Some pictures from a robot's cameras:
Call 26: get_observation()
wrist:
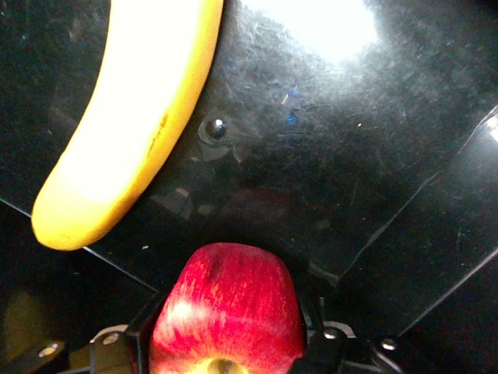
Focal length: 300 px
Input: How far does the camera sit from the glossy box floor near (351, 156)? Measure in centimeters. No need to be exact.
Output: roughly 14 centimetres
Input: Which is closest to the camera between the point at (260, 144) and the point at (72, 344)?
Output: the point at (72, 344)
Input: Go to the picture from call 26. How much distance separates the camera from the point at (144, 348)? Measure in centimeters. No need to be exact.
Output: roughly 11 centimetres
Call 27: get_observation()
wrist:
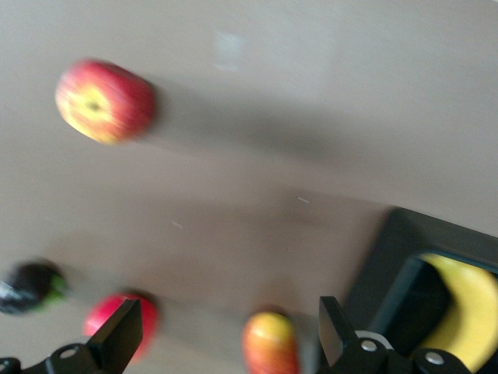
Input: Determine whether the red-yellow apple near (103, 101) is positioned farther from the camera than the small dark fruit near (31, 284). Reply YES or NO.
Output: NO
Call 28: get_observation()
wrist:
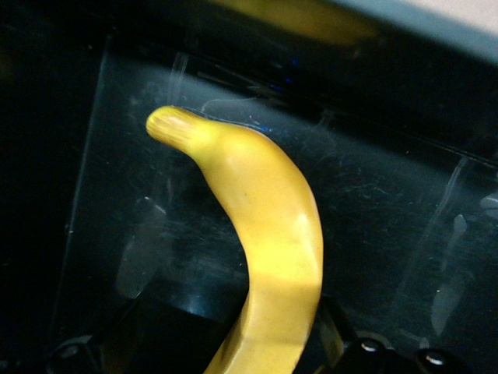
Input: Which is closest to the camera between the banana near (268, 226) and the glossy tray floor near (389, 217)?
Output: the banana
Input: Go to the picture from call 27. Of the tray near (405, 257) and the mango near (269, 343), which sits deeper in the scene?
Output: the mango
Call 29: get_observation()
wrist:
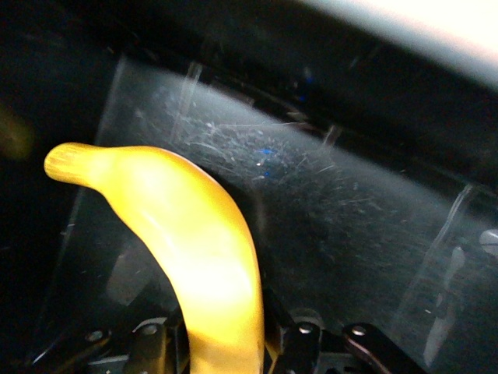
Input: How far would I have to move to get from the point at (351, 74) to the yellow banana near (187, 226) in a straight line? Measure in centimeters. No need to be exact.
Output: roughly 8 centimetres
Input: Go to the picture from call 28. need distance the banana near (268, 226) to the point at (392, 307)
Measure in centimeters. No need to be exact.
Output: roughly 10 centimetres
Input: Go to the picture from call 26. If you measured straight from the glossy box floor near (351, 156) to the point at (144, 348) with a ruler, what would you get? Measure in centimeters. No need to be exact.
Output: roughly 12 centimetres
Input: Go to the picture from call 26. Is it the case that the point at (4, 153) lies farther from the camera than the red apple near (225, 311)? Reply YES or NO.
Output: YES
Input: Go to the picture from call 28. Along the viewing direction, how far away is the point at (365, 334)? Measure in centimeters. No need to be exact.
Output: roughly 18 centimetres
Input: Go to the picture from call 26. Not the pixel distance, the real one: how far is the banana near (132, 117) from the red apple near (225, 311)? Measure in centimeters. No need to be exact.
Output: roughly 8 centimetres
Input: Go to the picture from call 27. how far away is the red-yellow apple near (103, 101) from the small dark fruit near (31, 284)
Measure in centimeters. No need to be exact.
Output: roughly 26 centimetres
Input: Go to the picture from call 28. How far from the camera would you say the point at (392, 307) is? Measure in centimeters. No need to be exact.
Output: roughly 17 centimetres
